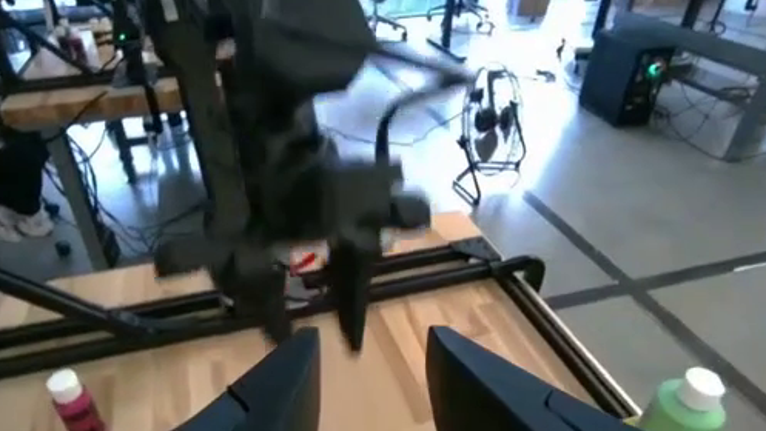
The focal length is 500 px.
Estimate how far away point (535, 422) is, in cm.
6.4
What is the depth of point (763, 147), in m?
2.837
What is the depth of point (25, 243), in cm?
220.9
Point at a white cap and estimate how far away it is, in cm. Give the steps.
Position in the image: (700, 391)
Edges: (695, 408), (708, 370)
Size in the image = sqrt((708 - 695)**2 + (408 - 370)**2) = 40 px
True size ~ 3.2 cm
Depth = focal length * true size / size in the image = 500 * 3.2 / 40 = 40.0 cm
